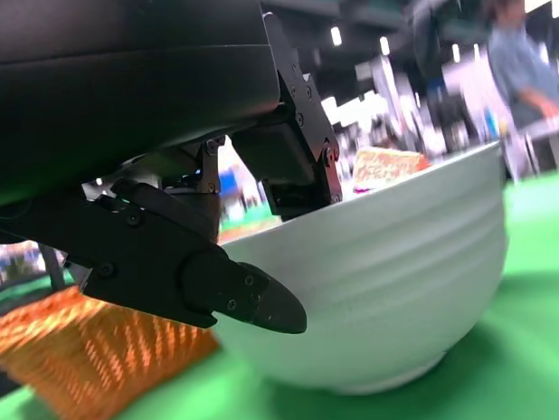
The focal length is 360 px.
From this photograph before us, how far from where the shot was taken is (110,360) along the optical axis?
0.26m

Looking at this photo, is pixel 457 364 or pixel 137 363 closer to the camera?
pixel 457 364

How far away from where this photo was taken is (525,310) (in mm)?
207

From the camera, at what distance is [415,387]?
0.17 m

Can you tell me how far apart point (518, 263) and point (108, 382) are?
0.32 metres

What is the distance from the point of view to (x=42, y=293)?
75.5 centimetres

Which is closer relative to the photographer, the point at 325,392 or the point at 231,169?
the point at 325,392

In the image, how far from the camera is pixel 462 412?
0.484ft

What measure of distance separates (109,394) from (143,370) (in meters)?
0.03

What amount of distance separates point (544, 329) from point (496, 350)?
30 millimetres

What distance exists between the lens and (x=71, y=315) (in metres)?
0.23

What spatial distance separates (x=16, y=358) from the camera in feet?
0.71

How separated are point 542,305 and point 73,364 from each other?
0.30m

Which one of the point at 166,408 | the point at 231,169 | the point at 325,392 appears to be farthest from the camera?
the point at 231,169

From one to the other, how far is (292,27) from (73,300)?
4.26 m

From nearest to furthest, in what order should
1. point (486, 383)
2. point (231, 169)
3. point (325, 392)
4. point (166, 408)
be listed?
point (486, 383) → point (325, 392) → point (166, 408) → point (231, 169)

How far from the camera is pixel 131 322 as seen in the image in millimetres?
264

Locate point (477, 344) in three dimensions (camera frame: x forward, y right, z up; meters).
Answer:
(0.191, 0.108, -0.074)

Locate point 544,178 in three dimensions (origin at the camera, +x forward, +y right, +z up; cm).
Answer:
(56.4, 43.4, 5.1)

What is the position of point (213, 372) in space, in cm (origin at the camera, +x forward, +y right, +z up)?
(27.6, -5.1, -12.6)

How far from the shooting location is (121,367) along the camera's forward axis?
26.3cm

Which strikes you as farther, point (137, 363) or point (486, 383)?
point (137, 363)

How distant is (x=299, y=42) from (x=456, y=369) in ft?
15.34
